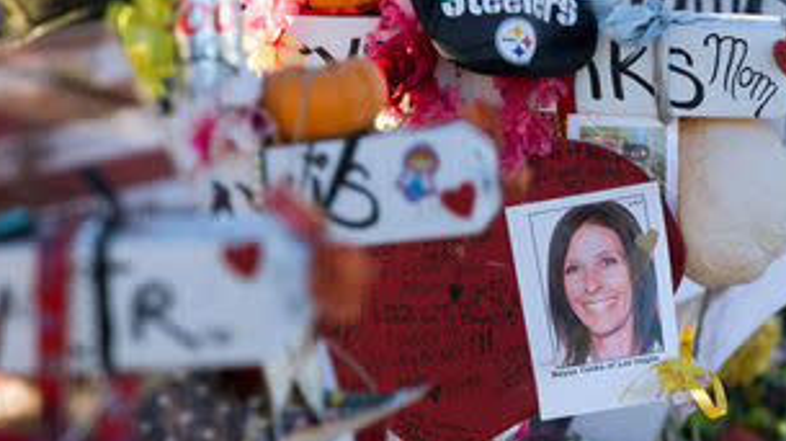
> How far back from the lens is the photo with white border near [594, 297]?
1.49 m
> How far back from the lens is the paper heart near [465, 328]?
1.48 m
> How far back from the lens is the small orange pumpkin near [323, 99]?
1.26 m
